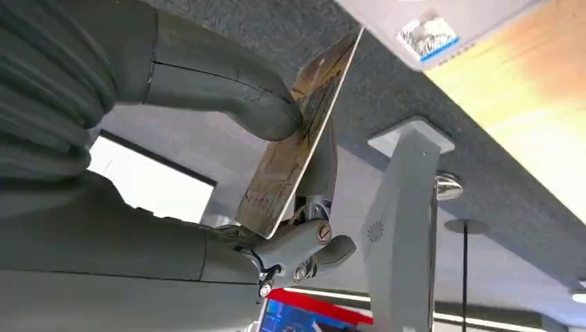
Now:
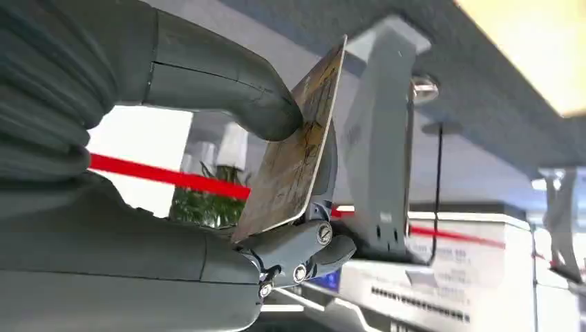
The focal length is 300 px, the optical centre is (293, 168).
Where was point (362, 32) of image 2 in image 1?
[387, 130]
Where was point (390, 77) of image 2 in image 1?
[414, 176]
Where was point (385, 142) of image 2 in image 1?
[409, 243]
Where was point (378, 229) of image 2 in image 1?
out of view
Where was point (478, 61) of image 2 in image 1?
[503, 165]
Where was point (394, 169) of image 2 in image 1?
[418, 273]
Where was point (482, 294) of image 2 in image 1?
out of view
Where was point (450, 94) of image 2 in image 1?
[474, 193]
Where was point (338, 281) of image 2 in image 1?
out of view
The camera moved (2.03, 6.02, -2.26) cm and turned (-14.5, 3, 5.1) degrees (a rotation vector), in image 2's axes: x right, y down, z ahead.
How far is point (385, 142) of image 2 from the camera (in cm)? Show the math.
In image 1: (409, 243)
Lens distortion: small
Without the rotation = (409, 243) rotated by (14.5, -3, -5.1) degrees = (391, 156)
Disparity in y = 156 − 142 = 14 px
Pixels from centre = 156 − 168 = -12 px
Depth = (focal length × move down − pixels from centre × move ahead) / disparity = (300 × 6.02 − (-12) × (-2.26)) / 14 = (1806 − 27.12) / 14 = 1778.88 / 14 = 127.1 cm
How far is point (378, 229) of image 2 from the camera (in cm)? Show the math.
In image 1: out of view, so can't triangulate
Depth ≈ 117.3 cm
